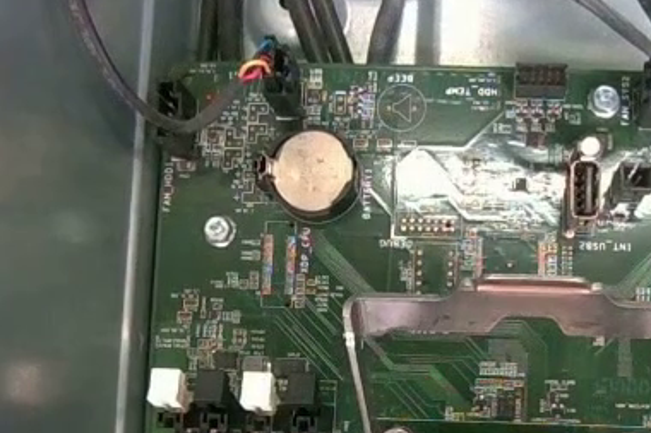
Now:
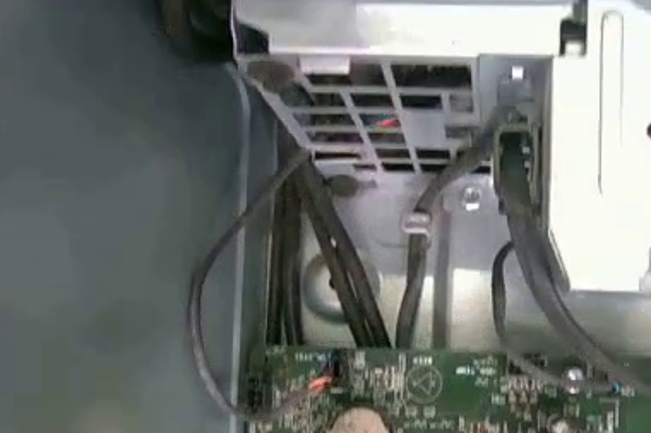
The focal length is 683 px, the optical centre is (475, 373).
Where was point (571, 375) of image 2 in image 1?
[600, 96]
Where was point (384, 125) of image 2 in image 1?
out of view
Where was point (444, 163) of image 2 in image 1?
out of view
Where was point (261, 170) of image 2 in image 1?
out of view
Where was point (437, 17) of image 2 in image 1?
out of view
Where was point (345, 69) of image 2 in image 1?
out of view
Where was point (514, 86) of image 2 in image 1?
out of view
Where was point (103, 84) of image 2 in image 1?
out of view
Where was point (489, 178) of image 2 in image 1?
out of view
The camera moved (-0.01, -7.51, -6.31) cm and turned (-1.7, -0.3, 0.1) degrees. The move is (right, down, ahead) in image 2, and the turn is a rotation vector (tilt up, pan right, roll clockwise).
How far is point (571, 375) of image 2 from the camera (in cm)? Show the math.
In image 1: (600, 96)
Lens distortion: small
With the camera's turn undone = (600, 96) rotated by (1.7, 0.3, -0.1) degrees = (605, 72)
Shift in y = 72 − 375 = -303 px
Pixels from centre = 72 − 373 = -301 px
Depth = (focal length × move down − pixels from centre × move ahead) / shift = (683 × (-7.51) − (-301) × (-6.31)) / (-303) = (-5129.33 − 1899.31) / (-303) = -7028.64 / (-303) = 23.2 cm
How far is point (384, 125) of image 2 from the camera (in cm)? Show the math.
In image 1: out of view, so can't triangulate
Depth ≈ 19.8 cm
